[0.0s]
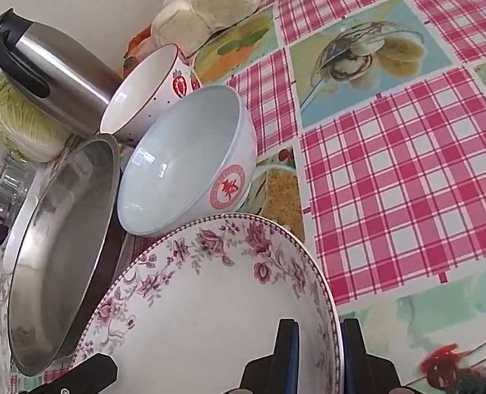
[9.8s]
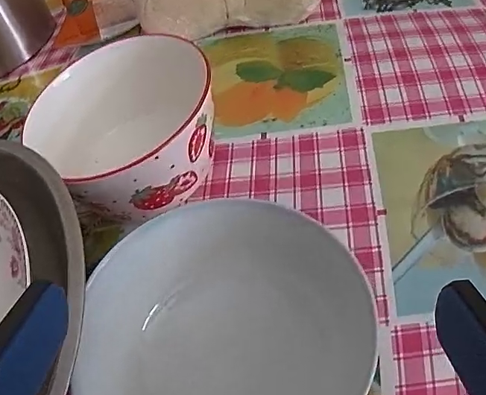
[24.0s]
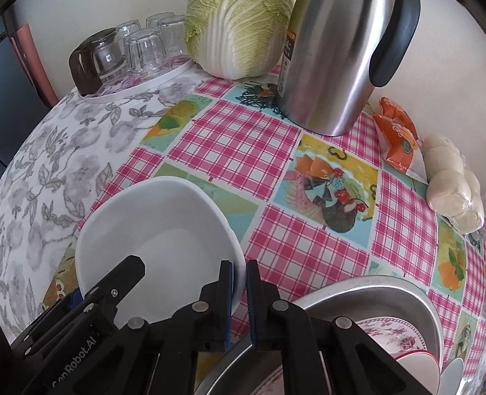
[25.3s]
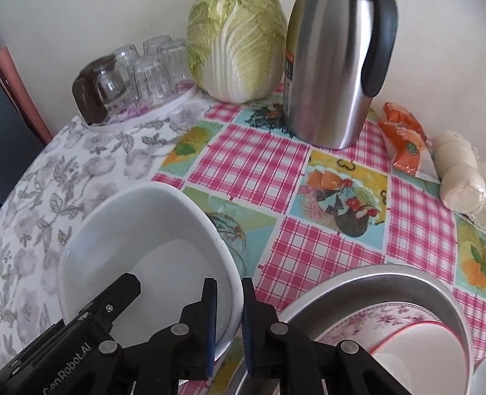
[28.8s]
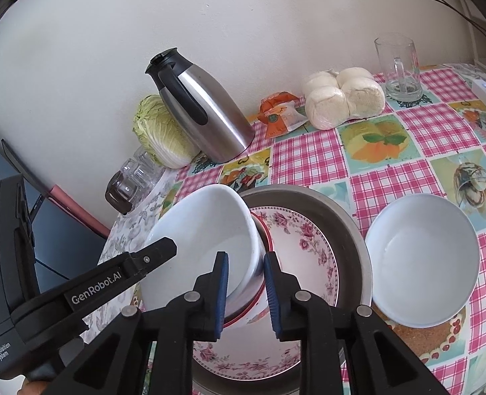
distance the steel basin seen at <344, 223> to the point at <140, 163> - 22.1in
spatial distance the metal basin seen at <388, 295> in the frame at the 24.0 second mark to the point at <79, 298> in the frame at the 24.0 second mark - 8.9in
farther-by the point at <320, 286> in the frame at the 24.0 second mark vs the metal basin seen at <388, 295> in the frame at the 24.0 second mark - 2.3in
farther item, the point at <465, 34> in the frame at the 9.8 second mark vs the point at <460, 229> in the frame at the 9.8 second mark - The point at <465, 34> in the frame at the 9.8 second mark
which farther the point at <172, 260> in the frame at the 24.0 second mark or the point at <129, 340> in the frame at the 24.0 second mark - The point at <172, 260> in the frame at the 24.0 second mark
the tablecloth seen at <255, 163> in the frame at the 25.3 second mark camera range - 11.2in
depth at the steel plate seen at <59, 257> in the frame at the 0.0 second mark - 13.9in
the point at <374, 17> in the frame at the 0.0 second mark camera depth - 10.4in
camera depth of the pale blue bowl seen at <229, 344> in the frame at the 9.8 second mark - 7.1in
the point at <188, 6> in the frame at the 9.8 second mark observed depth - 12.9in
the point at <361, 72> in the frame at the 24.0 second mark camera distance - 6.6in
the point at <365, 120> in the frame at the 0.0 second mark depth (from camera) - 8.4in
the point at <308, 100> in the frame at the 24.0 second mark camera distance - 8.9in
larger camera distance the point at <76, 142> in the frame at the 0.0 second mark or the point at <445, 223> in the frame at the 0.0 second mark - The point at <76, 142> in the frame at the 0.0 second mark
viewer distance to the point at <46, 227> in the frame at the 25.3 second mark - 9.6in
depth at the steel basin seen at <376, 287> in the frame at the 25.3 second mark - 5.5in
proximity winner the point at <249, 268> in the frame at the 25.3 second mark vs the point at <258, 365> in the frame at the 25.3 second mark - The point at <258, 365> in the frame at the 25.3 second mark
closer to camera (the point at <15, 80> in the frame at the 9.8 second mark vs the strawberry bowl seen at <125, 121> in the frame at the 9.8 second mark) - The strawberry bowl seen at <125, 121> in the frame at the 9.8 second mark
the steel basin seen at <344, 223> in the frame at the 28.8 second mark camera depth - 6.3in
